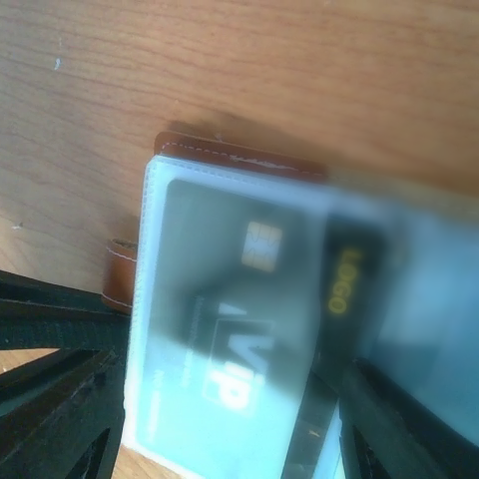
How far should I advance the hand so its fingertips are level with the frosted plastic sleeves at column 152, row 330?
0.7 inches.
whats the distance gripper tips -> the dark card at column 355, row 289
1.4 inches.
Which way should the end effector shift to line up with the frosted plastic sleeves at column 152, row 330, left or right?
Left.
